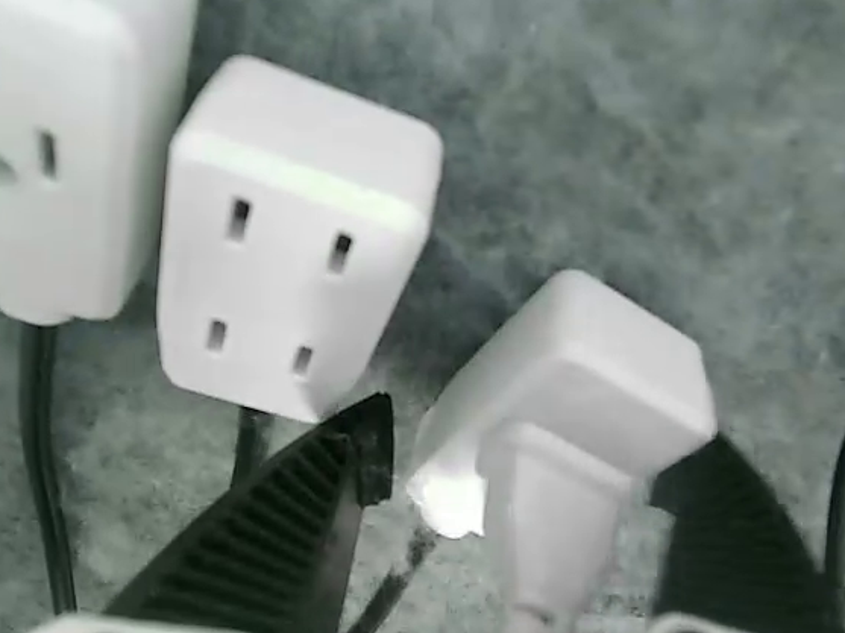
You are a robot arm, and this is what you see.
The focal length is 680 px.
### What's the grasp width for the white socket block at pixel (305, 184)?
About 3.0 cm.

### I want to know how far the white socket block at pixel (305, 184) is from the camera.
About 7.8 cm.

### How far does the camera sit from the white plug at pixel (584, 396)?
About 9.2 cm.

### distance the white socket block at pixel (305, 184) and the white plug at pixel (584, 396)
About 4.5 cm.

